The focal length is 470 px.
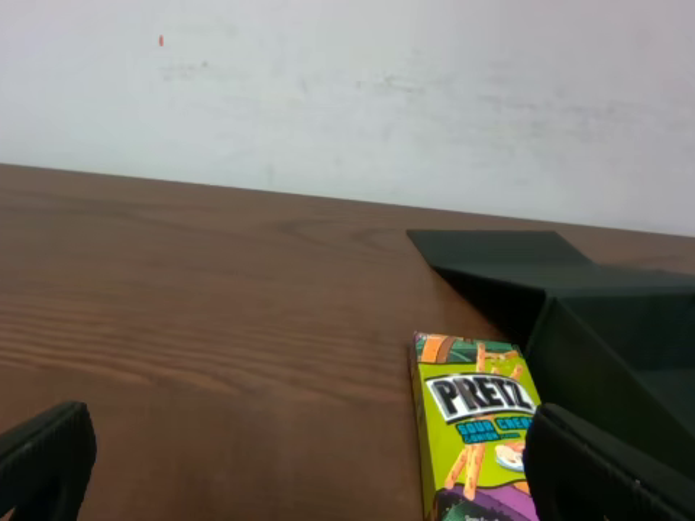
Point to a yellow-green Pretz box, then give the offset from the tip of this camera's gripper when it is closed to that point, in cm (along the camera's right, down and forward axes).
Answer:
[475,426], offset (8.3, 6.2, 18.4)

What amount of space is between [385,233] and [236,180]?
21.9 cm

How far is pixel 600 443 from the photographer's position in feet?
0.26

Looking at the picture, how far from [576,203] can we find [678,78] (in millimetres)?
171

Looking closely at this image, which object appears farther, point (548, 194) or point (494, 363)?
point (548, 194)

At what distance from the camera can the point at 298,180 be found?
24.55 inches

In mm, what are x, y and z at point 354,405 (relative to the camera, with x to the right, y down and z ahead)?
(4, 100, 324)

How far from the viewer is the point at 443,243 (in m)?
0.55

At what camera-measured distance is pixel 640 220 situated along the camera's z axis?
657 mm

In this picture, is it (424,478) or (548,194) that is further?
(548,194)

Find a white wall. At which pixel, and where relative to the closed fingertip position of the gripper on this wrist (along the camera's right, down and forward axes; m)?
[303,87], offset (-0.045, -0.243, 0.471)

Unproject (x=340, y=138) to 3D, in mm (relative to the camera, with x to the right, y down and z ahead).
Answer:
(-10, -155, 597)

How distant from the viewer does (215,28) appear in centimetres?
53.2

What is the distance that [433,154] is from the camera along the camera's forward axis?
0.61 m

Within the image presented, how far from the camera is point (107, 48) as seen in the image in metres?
0.54

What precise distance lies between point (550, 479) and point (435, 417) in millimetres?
200

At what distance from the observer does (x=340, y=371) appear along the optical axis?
351mm

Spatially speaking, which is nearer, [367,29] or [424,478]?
[424,478]

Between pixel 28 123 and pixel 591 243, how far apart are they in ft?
2.41
